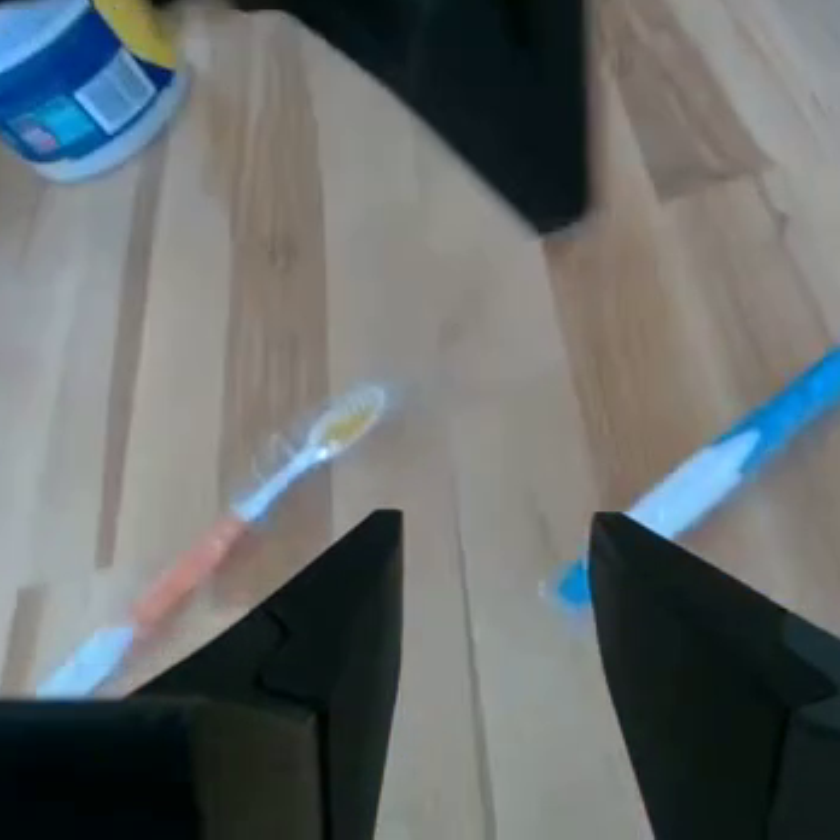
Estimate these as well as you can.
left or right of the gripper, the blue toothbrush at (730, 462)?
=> right
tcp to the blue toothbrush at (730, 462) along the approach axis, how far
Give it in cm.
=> 10.5
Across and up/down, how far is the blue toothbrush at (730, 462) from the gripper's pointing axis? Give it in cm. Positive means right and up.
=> 7.5, -3.6
